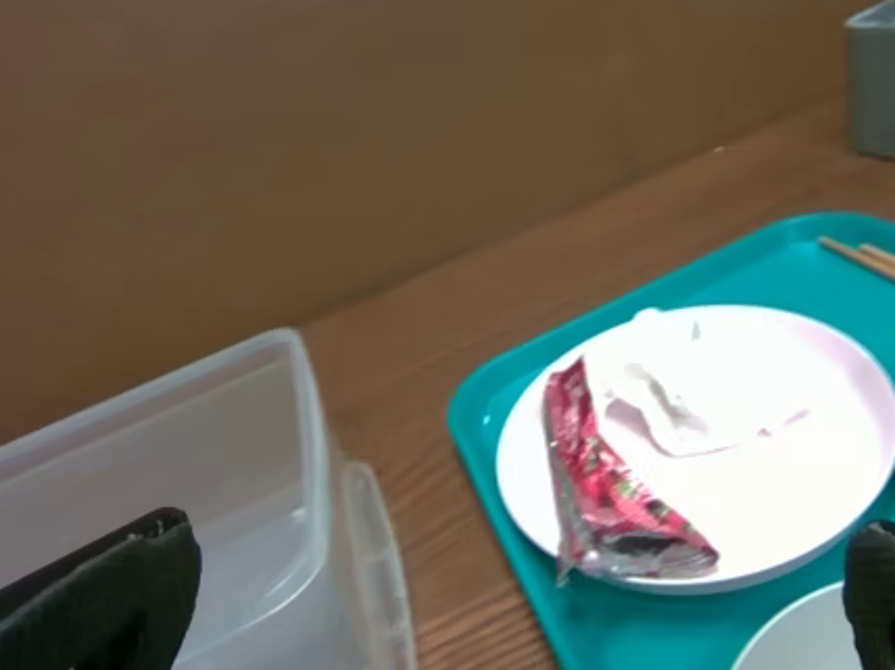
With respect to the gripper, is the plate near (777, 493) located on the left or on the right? right
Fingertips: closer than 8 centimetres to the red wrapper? no
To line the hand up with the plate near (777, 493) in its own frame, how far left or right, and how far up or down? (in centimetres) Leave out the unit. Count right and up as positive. (10.9, -12.9)
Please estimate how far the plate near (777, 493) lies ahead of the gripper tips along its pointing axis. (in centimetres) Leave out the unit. 15.7
